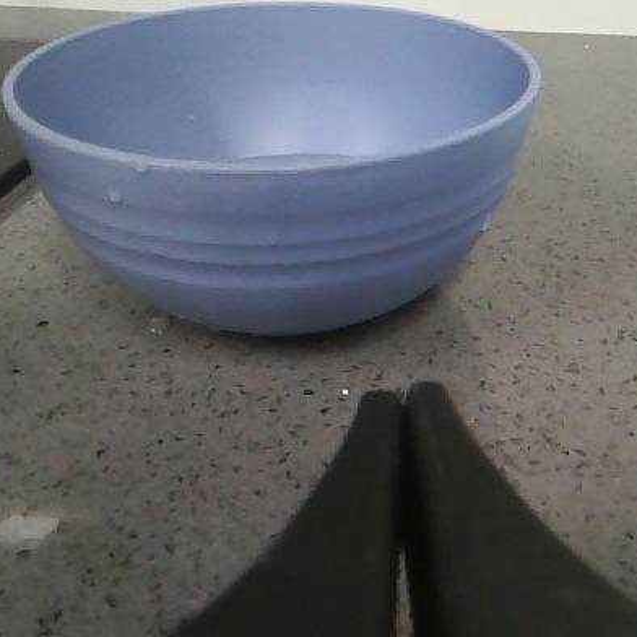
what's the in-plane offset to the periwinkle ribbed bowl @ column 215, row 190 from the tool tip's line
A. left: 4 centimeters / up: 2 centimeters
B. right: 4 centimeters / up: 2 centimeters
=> A. left: 4 centimeters / up: 2 centimeters
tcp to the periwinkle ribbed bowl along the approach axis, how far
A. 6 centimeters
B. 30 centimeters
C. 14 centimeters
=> A. 6 centimeters
